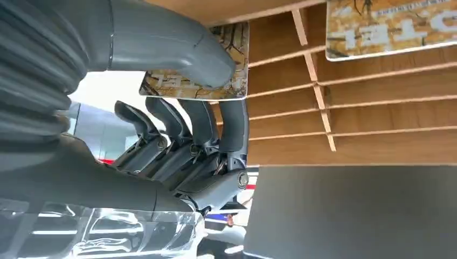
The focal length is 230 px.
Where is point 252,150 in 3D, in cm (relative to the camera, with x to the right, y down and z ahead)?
(2.6, 2.0, 24.5)

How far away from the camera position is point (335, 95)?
0.541ft

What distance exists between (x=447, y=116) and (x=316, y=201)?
0.484 feet

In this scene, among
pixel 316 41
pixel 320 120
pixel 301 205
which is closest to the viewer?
pixel 316 41

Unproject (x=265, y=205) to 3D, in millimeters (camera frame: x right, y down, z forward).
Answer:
(47, 94, 295)

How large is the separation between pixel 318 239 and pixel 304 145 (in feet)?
0.344

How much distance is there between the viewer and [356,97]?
15.7 centimetres

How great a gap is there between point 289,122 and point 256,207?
14.4 centimetres

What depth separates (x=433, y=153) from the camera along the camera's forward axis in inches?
6.61

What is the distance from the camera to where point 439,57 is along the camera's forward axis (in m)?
0.119

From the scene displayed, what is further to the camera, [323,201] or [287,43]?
[323,201]

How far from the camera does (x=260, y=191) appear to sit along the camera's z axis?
0.310 metres

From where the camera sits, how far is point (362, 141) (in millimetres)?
194

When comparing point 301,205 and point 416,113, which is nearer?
point 416,113

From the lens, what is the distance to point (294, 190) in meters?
0.281

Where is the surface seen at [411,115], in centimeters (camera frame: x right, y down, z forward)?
(12.7, -1.1, 16.0)

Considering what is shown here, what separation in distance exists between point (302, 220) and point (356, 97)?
16.0 cm

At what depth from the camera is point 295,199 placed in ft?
0.907

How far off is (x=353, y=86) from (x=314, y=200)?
0.149 metres

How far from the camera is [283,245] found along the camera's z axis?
0.260 meters

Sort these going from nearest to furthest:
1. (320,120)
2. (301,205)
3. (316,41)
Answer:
(316,41) < (320,120) < (301,205)

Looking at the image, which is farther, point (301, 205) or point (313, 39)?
point (301, 205)

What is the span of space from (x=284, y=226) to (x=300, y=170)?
69mm
